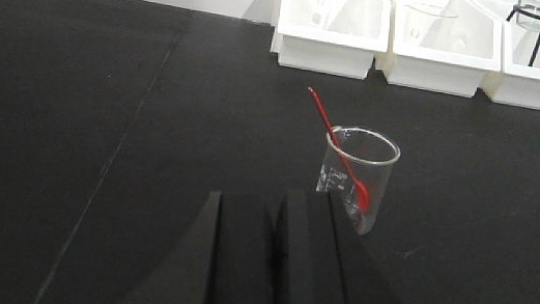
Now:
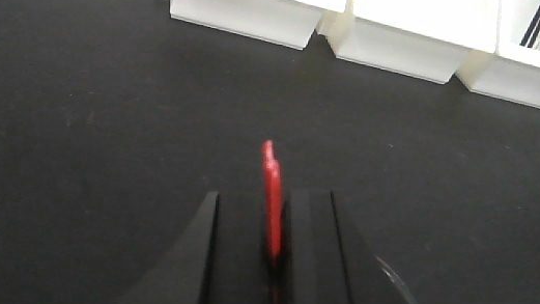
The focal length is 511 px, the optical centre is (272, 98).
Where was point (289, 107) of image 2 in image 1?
[352, 109]
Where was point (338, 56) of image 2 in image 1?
[389, 82]
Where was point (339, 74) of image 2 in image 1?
[390, 95]
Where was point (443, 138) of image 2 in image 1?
[460, 126]
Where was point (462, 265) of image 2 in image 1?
[452, 181]
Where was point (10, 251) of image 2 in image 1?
[219, 154]
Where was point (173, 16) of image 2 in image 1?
[281, 64]
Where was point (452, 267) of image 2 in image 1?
[445, 181]
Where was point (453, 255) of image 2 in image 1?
[447, 177]
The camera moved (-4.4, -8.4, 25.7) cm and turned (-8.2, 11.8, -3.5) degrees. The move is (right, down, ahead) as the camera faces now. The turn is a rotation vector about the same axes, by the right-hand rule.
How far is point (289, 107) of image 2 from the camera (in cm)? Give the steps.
Match in image 1: (352, 109)
Lens distortion: small
Corrected for the turn = (352, 109) rotated by (8.2, -11.8, 3.5) degrees = (248, 37)
Shift in y = 37 - 107 = -70 px
Pixels from centre = 37 - 98 = -61 px
Depth = (focal length · move down - pixels from centre · move ahead) / shift = (511 · (-8.4) - (-61) · 25.7) / (-70) = (-4292.4 - (-1567.7)) / (-70) = -2724.7 / (-70) = 38.9 cm
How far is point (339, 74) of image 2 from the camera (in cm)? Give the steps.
Match in image 1: (390, 95)
Lens distortion: small
Corrected for the turn = (390, 95) rotated by (8.2, -11.8, 3.5) degrees = (285, 26)
Shift in x = 285 - 339 = -54 px
Pixels from centre = 285 - 272 = 13 px
Depth = (focal length · move right - pixels from centre · move ahead) / shift = (511 · (-4.4) - 13 · 25.7) / (-54) = (-2248.4 - 334.1) / (-54) = -2582.5 / (-54) = 47.8 cm
